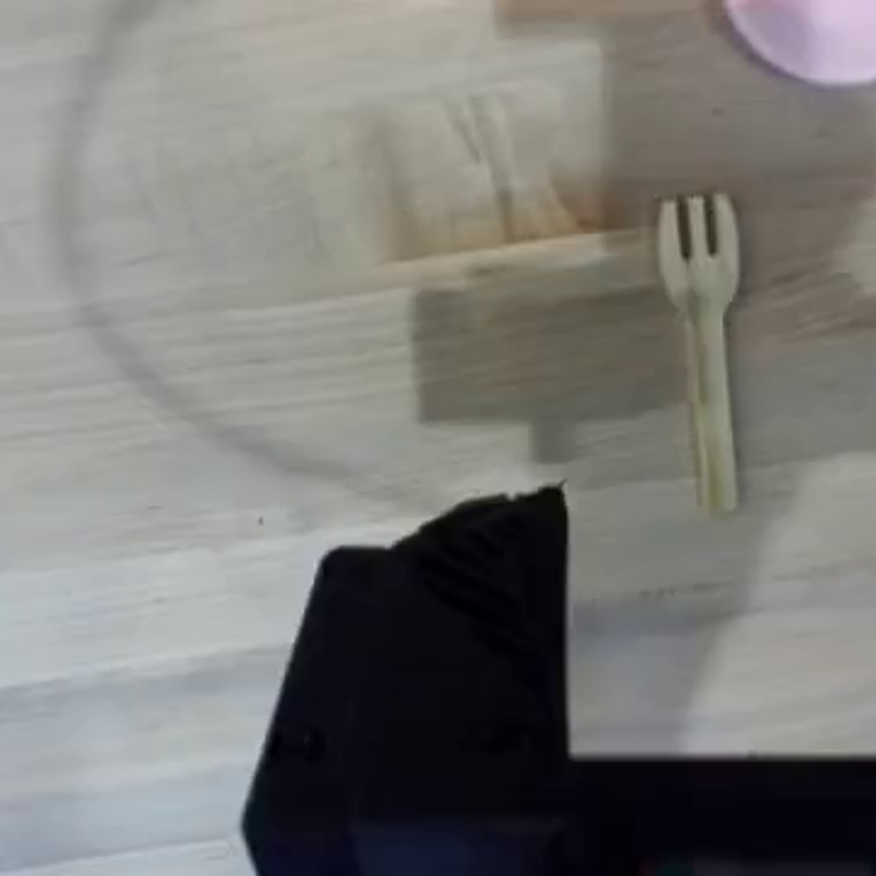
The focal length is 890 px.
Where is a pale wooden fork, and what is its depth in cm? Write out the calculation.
Pixel: (704, 341)
Edges: (693, 195), (719, 512)
Span in pixels = sqrt((719 - 693)**2 + (512 - 195)**2) = 318 px
Actual span ~ 11.2 cm
Depth = focal length * actual span / span in pixels = 890 * 11.2 / 318 = 31.3 cm
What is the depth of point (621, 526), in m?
0.32
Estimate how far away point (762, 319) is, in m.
0.30
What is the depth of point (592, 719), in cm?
35.8
